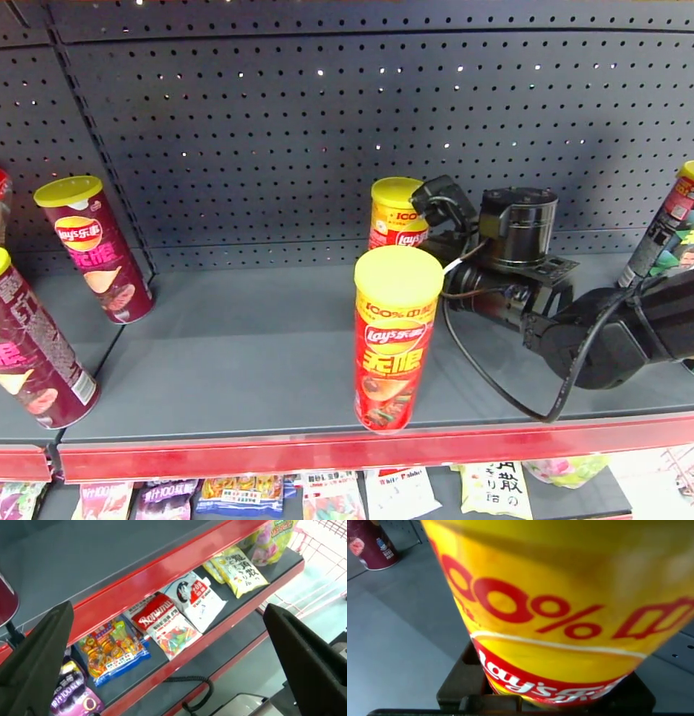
Tell me how far it is between the snack bags seen at x=167, y=626 and the spot at x=100, y=695.
(A) 26.1 cm
(B) 13.5 cm
(C) 7.0 cm
-> A
Please estimate how far the spot at x=294, y=711 lies from the spot at x=36, y=589.
(A) 20.5 cm
(B) 36.5 cm
(C) 65.0 cm
-> B
Which is at a greater distance from the camera, the spot at x=296, y=633 or the spot at x=100, y=695?
(A) the spot at x=100, y=695
(B) the spot at x=296, y=633
-> A
Checking: how far is the snack bags seen at x=167, y=626 from my camera right now?
(A) 71.2 cm
(B) 39.6 cm
-> A
What's the z-distance of the spot at x=36, y=589 from the camera?
(A) 16.4 cm
(B) 28.1 cm
-> B
Estimate the camera's range to the spot at x=341, y=607.
(A) 70.7 cm
(B) 34.6 cm
(C) 295.4 cm
(D) 144.5 cm
-> D
